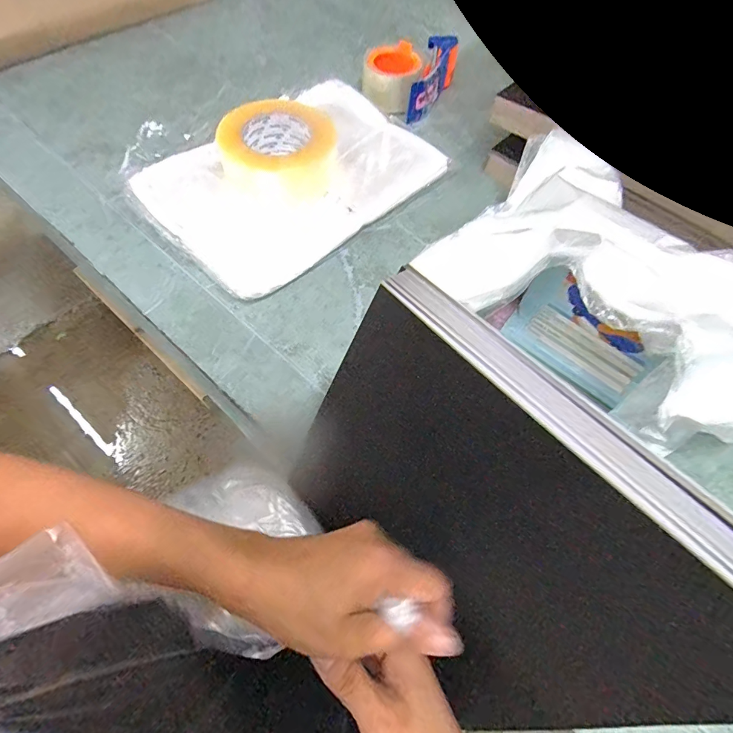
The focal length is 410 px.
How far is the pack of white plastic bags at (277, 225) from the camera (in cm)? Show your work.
Edge pixels: (183, 249), (379, 110)
True size: about 29.8 cm
Size in pixels = sqrt((379 - 183)^2 + (249 - 110)^2) = 240 px
Distance = focal length * true size / size in pixels = 410 * 29.8 / 240 = 50.9 cm
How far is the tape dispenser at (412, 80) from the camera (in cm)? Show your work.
Edge pixels: (361, 74), (453, 74)
True size: about 14.2 cm
Size in pixels = 453 - 361 = 92 px
Distance = focal length * true size / size in pixels = 410 * 14.2 / 92 = 63.3 cm
